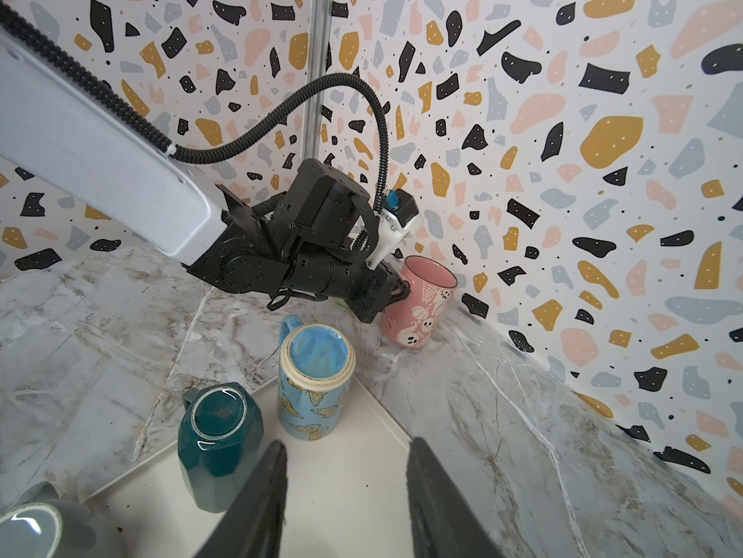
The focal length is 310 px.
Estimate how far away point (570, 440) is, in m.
0.450
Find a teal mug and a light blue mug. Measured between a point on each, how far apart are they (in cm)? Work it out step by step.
Teal mug: pixel (220, 428), depth ≈ 27.0 cm
Light blue mug: pixel (316, 373), depth ≈ 32.5 cm
Difference across the image ≈ 8.2 cm
Depth difference = 32.5 - 27.0 = 5.5 cm
Straight-line distance = sqrt(difference across the image^2 + depth difference^2) = sqrt(8.2^2 + 5.5^2) = 9.9 cm
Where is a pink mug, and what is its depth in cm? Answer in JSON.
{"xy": [408, 318], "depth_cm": 47.3}
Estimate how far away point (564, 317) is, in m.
0.520
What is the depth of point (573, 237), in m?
0.476
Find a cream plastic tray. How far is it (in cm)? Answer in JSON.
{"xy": [347, 516], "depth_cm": 33.5}
